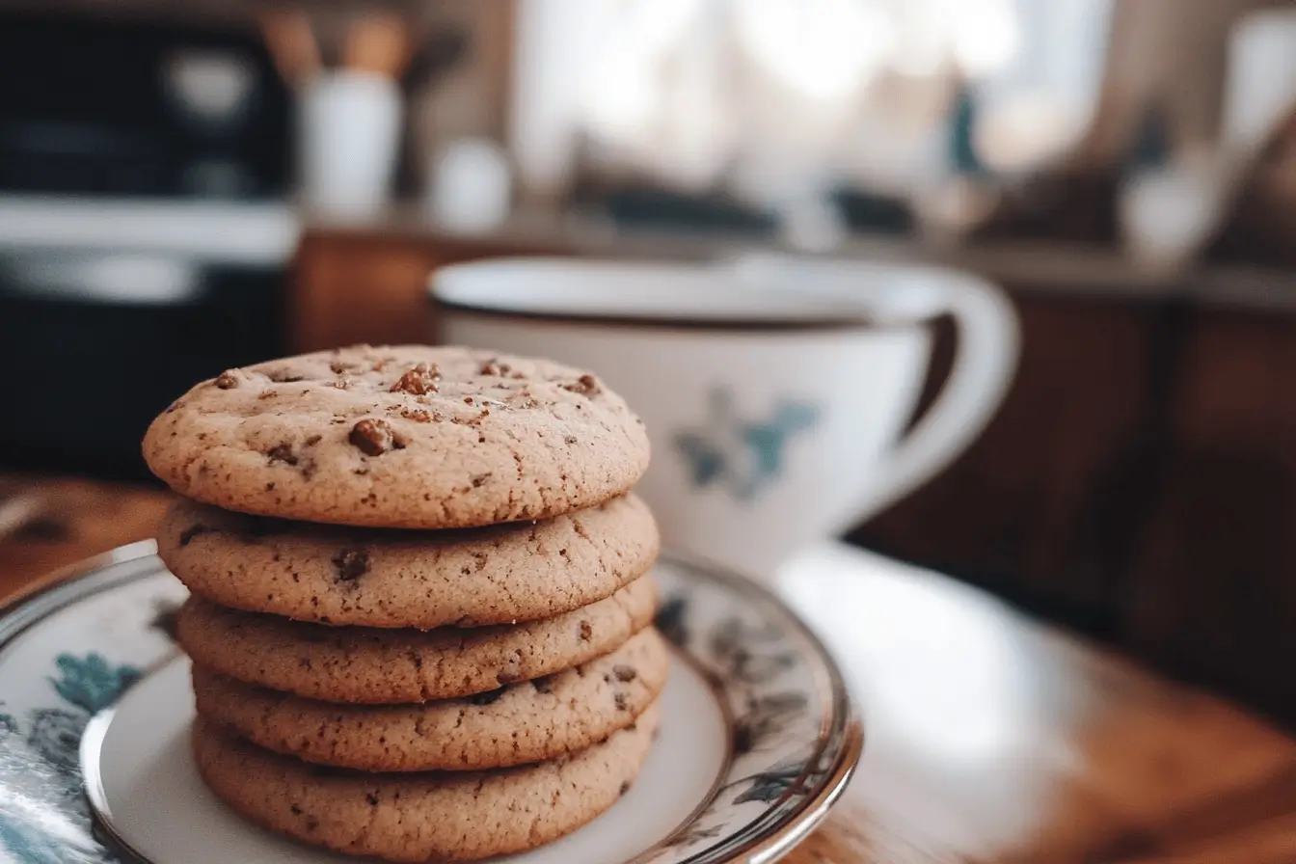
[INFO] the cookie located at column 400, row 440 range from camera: 18 centimeters.
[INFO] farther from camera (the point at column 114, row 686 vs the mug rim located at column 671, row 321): The mug rim located at column 671, row 321.
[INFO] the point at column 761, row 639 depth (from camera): 22 centimeters.
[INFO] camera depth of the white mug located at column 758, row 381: 25 centimeters.
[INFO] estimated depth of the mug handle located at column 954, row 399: 29 centimeters.
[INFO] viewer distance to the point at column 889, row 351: 26 centimeters.
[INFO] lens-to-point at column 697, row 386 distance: 25 centimeters.
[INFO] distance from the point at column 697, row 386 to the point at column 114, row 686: 12 centimeters.
